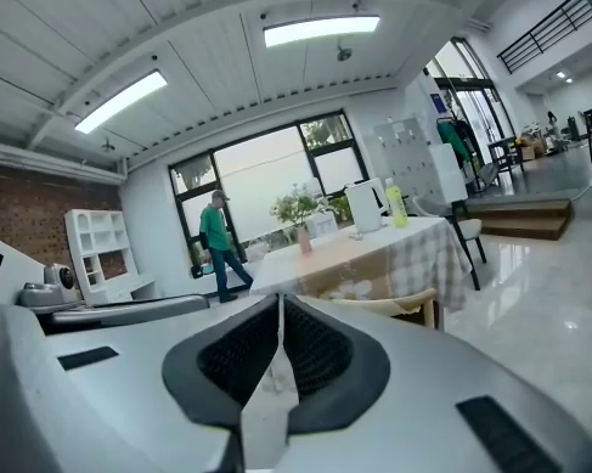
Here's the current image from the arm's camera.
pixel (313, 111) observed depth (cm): 285.5
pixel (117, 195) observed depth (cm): 258.7
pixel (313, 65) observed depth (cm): 194.3
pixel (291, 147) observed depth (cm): 306.6
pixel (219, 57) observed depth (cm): 136.4
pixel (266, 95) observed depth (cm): 240.6
